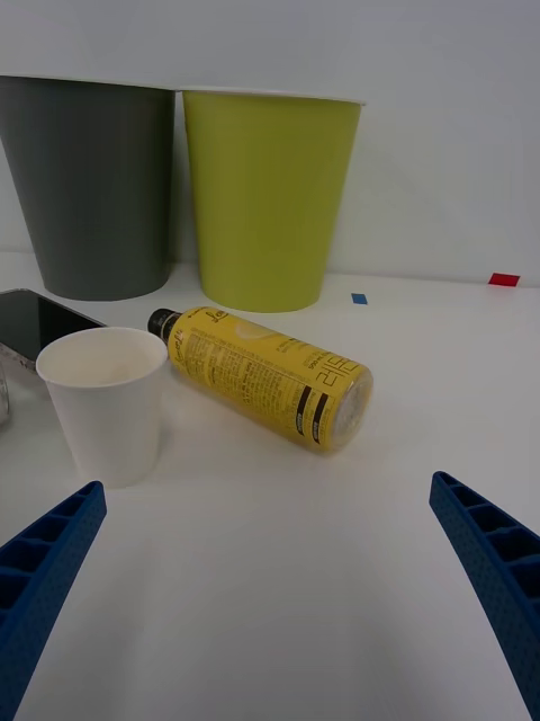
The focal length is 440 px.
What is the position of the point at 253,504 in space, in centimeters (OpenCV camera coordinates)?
(-0.9, 8.9, 27.6)

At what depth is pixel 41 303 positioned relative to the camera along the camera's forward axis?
1.413 ft

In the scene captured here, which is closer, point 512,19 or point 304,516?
point 304,516

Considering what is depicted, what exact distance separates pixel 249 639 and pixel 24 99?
47.2 cm

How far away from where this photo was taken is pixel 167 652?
197 mm

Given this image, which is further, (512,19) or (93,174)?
(512,19)

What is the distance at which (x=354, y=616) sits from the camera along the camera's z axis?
0.217 meters

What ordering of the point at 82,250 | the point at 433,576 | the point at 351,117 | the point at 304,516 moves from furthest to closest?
the point at 82,250 > the point at 351,117 > the point at 304,516 > the point at 433,576

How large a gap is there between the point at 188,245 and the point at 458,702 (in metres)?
0.602

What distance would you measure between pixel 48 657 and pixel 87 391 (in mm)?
120

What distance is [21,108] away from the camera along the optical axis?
16.04 inches

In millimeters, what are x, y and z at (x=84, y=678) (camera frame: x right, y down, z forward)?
(-78, 135, 186)

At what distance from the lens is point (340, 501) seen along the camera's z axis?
28.3cm

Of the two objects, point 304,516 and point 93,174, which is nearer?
point 304,516

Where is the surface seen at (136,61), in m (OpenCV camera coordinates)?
(-0.163, -0.371, 0.540)

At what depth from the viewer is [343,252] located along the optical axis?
0.672 metres

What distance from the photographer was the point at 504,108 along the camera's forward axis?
56.5 cm

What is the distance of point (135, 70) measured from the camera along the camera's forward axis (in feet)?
1.787

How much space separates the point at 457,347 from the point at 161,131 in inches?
15.83

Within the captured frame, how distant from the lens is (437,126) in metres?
0.578

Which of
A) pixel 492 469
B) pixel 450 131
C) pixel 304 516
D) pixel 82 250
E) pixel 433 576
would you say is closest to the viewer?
pixel 433 576

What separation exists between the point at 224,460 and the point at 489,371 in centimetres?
29.6

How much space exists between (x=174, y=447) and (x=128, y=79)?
49.0cm
